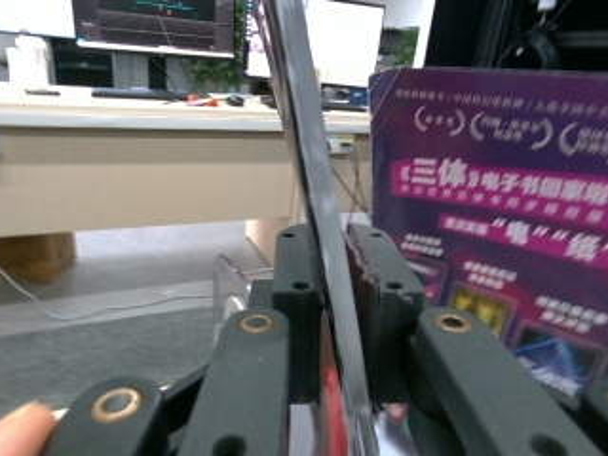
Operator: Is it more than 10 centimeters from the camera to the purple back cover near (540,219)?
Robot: yes
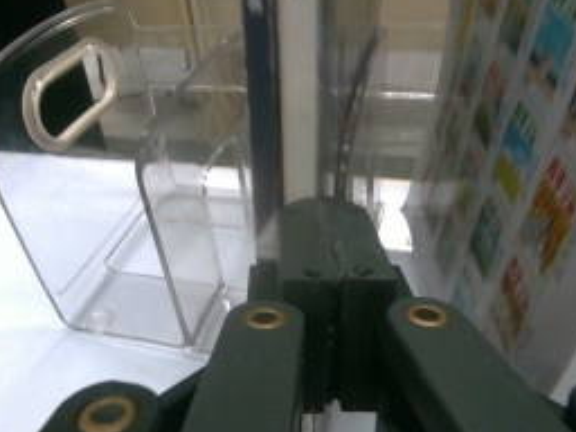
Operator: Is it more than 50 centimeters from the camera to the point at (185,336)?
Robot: no
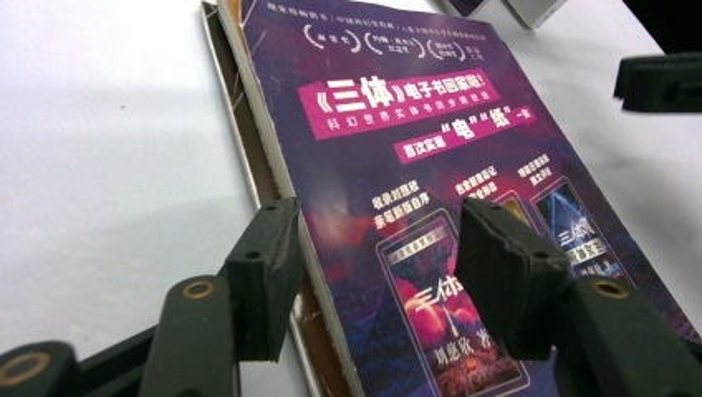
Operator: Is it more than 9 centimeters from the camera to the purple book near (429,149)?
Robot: yes
